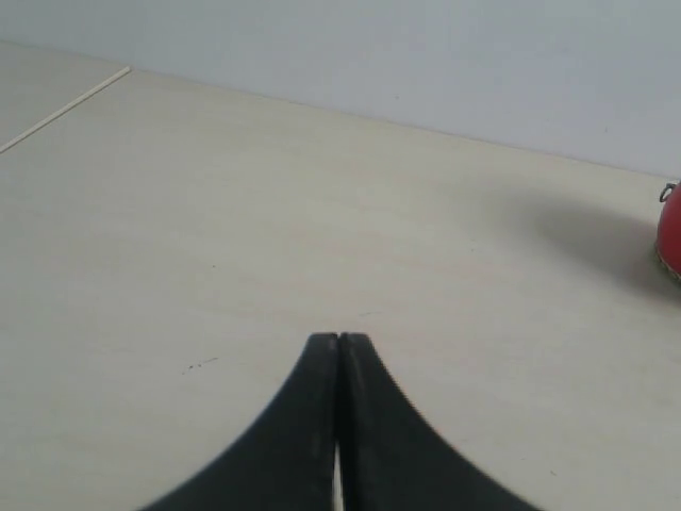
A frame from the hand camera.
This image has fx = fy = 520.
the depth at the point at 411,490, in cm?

Approximately 6.2 cm

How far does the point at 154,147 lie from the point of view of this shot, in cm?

Approximately 53.8 cm

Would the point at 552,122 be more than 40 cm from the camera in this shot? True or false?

True

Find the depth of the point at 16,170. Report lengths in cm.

Approximately 46.8 cm

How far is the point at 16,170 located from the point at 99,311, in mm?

Approximately 202 mm

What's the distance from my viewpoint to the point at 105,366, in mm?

Approximately 317 mm

